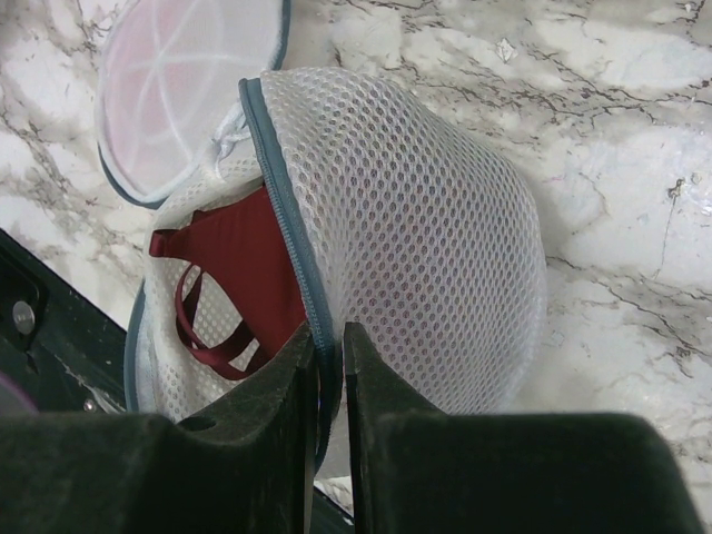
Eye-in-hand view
Which is further into the scene, the red bra at (245, 267) or the point at (7, 353)?
Answer:
the point at (7, 353)
Tell me whether the point at (596, 395) is closer to the camera than the point at (437, 392). Yes or no?
Answer:
no
State how much farther from the camera the point at (168, 39) is than the point at (408, 121). No need to be exact.
Answer:
10 cm
Please estimate how far the red bra at (245, 267) lies from the point at (7, 353). No need to be exact.
Answer:
34 cm
I'd like to know the distance between the point at (408, 121) and the point at (596, 395). No need to be exact.
Answer:
16 cm
Quick check: how far is the point at (168, 39) from the point at (155, 436)? No need to be exact.
Answer:
28 cm
Compute the depth of the point at (704, 451) in camera coordinates. No need to be exact.
Answer:
21 cm
Work out how far the point at (155, 436) is from the camera's viewpoint. No need to be exact.
Answer:
3 cm
